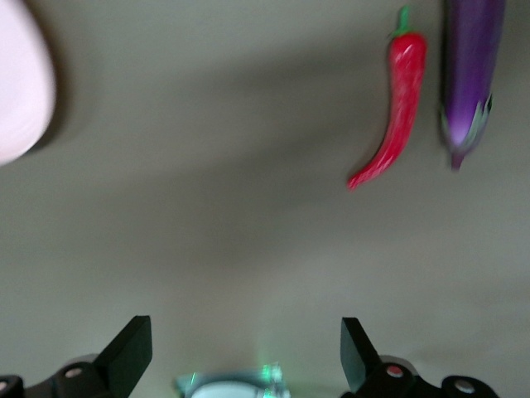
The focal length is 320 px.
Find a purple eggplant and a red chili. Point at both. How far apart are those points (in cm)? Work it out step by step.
Purple eggplant: at (474, 20), depth ≈ 25.1 cm
Red chili: at (407, 53), depth ≈ 27.2 cm
Gap in the image plane ≈ 4.6 cm
Depth gap = 27.2 − 25.1 = 2.1 cm
Total distance = √(gap in the image plane² + depth gap²) = √(4.6² + 2.1²) = 5.1 cm
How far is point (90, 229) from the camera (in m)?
0.39
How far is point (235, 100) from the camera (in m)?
0.31
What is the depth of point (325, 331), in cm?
50.0
